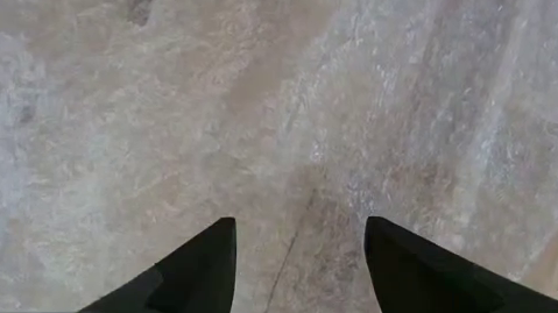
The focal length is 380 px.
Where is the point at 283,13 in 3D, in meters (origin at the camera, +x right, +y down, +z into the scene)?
(0.002, -0.072, 0.192)

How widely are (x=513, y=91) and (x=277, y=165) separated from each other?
0.409 ft

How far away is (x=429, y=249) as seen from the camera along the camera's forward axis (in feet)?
0.268

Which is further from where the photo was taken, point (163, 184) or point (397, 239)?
point (163, 184)

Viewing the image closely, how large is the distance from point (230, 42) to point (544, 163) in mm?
169

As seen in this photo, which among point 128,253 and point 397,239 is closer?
point 397,239

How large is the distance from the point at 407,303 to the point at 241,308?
0.116 meters

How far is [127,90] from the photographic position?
0.186 metres

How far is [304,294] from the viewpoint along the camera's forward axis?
0.593 ft

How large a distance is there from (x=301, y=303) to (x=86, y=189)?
0.118 meters

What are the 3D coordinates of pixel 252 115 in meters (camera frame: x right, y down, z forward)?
(-0.013, -0.020, 0.187)

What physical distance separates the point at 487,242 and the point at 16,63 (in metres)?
0.250

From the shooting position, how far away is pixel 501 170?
0.189 meters

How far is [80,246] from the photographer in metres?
0.179

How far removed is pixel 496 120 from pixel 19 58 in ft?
0.791

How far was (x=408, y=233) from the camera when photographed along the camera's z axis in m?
0.091

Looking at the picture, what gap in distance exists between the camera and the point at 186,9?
19.1 centimetres

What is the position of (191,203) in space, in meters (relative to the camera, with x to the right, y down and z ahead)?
(-0.043, 0.023, 0.183)

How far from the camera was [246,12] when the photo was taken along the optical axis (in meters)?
0.192

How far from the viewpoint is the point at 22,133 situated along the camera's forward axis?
183 mm

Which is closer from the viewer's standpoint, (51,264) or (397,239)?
(397,239)
